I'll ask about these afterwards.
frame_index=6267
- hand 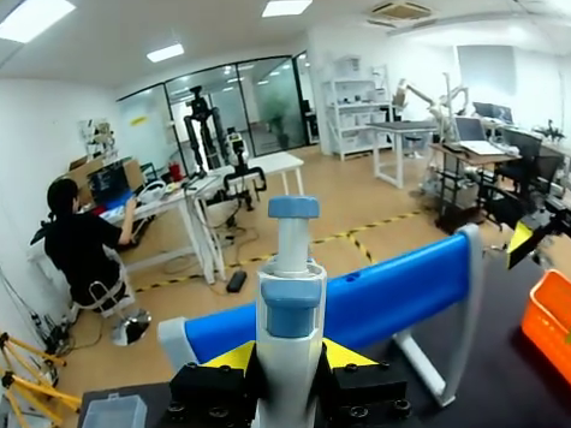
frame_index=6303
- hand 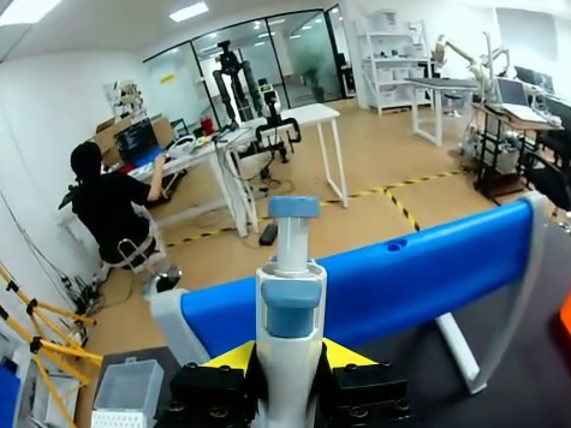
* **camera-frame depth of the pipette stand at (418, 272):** 0.14 meters
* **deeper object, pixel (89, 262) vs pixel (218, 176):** pixel (89, 262)
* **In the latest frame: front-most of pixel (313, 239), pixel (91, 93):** pixel (313, 239)
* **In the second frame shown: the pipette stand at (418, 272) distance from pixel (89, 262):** 2.85 meters
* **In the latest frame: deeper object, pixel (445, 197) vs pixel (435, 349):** pixel (445, 197)
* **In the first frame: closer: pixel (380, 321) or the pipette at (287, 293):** the pipette at (287, 293)
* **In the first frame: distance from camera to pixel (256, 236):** 2.42 meters
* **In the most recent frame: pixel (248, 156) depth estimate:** 3.31 meters
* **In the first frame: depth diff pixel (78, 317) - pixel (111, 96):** -2.23 meters
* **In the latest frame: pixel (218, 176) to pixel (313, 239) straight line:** 0.77 meters
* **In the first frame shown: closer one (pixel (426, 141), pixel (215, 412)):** pixel (215, 412)
